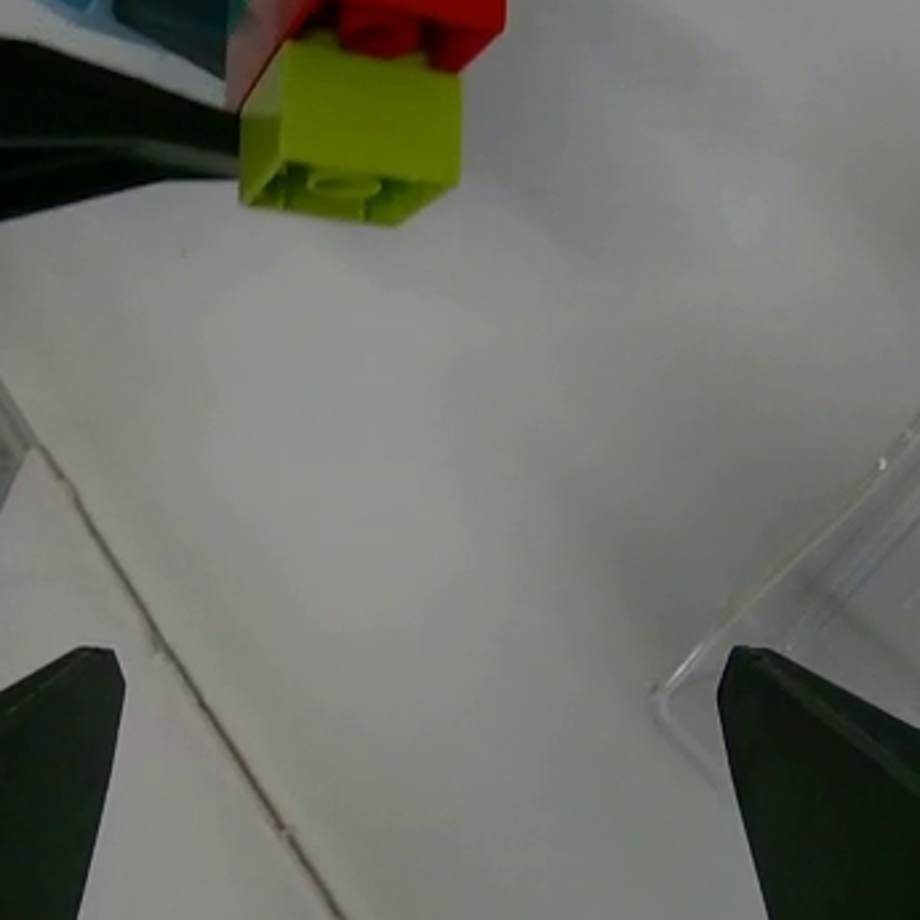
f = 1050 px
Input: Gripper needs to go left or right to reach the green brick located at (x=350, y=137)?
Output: Left
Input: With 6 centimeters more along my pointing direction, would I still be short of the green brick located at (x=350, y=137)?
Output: Yes
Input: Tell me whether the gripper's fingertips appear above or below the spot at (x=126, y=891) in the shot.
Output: Above
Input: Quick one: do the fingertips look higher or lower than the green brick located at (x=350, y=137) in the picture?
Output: Lower
